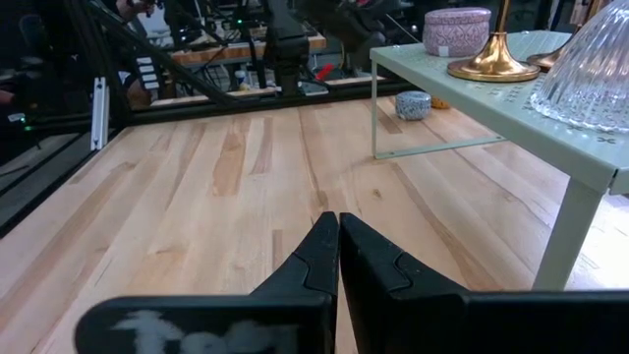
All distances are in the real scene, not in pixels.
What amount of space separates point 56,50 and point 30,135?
185 mm

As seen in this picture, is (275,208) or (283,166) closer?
(275,208)

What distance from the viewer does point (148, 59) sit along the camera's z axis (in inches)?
27.41

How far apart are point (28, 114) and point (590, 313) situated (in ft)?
2.949

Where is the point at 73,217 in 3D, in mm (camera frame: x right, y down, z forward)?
(-297, 53, 392)

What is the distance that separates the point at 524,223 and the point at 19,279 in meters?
0.499

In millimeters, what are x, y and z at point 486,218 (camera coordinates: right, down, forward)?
(180, 45, 328)

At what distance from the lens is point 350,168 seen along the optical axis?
441 mm

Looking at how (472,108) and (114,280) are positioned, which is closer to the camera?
(472,108)

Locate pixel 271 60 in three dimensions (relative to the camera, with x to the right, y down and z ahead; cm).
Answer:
(-8.7, -24.2, 67.8)

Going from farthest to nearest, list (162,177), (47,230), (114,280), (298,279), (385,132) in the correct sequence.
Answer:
(385,132) > (162,177) > (47,230) > (114,280) > (298,279)

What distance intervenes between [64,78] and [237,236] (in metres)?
0.614

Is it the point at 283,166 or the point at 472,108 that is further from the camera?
the point at 283,166

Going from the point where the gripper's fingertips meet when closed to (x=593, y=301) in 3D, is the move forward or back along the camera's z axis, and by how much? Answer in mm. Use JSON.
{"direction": "back", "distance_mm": 74}

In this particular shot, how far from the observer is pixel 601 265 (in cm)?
26.5

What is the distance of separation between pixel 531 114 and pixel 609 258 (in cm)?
19.6

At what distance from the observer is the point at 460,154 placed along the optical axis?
1.467 ft

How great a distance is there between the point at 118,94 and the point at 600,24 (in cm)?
72.1

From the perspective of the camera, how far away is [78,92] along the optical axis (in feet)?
2.238

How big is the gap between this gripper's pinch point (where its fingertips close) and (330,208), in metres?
0.258

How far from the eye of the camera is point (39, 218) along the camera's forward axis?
39.6 centimetres

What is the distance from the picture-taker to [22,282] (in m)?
0.305

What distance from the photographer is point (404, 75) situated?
11.87 inches

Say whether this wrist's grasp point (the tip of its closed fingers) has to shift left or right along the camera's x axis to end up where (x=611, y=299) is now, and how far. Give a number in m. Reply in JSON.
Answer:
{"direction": "right", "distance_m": 0.023}

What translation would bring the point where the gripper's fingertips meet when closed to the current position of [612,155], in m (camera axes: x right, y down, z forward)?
(0.111, -0.026, 0.019)

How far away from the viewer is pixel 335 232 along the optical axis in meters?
0.089

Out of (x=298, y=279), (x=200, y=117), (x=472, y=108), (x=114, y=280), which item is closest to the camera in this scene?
(x=298, y=279)
